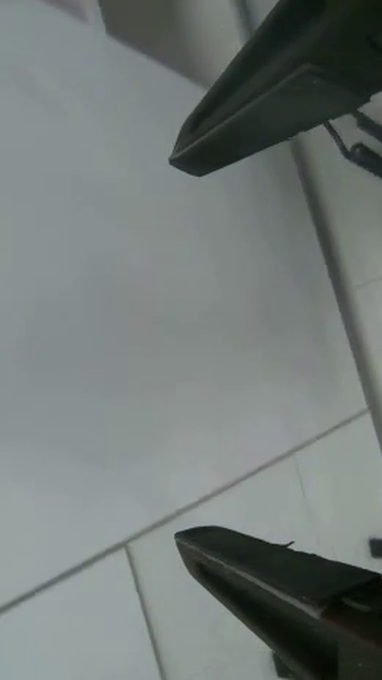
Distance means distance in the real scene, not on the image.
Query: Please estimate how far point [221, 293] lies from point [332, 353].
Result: 0.220 m
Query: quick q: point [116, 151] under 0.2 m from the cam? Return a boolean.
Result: false
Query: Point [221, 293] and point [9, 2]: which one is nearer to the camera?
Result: point [9, 2]
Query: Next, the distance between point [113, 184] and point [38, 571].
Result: 0.273 m
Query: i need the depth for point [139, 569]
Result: 0.280 m
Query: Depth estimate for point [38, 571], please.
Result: 0.235 m
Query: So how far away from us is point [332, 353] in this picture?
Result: 0.593 m
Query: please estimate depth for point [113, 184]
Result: 0.378 m
